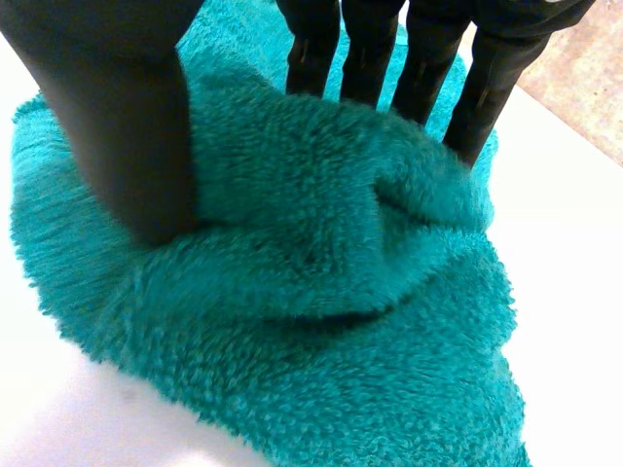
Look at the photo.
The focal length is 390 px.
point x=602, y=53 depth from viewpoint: 566mm
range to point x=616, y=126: 574mm
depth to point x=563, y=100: 612mm
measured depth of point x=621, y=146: 574mm
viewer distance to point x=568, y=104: 608mm
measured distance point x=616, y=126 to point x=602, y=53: 111mm
